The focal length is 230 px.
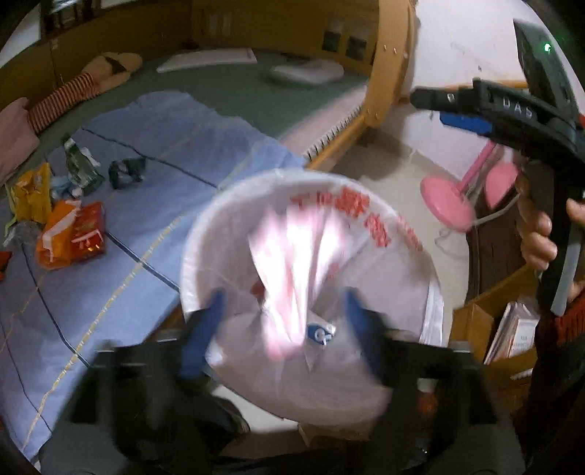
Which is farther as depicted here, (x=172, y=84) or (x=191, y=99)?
(x=172, y=84)

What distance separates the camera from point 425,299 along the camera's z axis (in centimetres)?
22.3

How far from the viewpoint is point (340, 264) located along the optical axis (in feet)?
1.119

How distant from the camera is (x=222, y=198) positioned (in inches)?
8.56

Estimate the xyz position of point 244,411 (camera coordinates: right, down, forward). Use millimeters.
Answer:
(-97, 434, 422)

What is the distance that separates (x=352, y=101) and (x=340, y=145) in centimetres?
27.6

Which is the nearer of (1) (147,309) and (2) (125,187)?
(1) (147,309)

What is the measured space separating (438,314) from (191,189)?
0.376 m

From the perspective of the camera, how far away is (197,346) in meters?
0.076

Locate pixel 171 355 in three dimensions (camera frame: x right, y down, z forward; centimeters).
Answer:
(-3.9, 4.2, 6.4)

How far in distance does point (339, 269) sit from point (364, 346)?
268mm

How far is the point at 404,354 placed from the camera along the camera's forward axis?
0.061 meters

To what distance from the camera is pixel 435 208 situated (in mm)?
908

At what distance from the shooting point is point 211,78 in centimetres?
65.1

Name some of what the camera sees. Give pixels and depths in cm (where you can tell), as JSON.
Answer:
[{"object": "pink bag", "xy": [289, 263]}, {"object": "bin", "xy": [205, 234], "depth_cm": 18.9}]

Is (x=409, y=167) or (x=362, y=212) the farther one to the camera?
(x=409, y=167)

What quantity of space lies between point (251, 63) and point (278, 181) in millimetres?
931

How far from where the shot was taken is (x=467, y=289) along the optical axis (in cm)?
70.7
